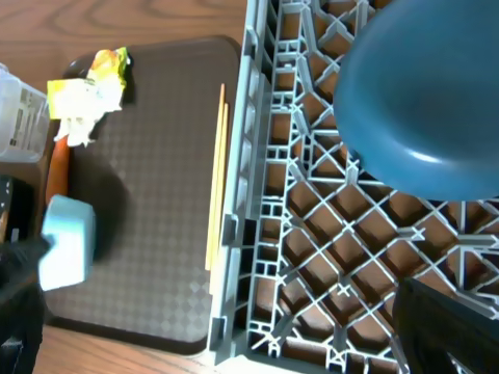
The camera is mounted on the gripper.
How much approach distance remains between the fingertips and the dark blue bowl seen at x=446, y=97? Measure in cm. Write numbers in words. Twenty centimetres.
Across and up/down, how far is the dark blue bowl from where the TCP is pointing? Measure in cm. Write numbers in words. Right seventeen centimetres / up three centimetres.
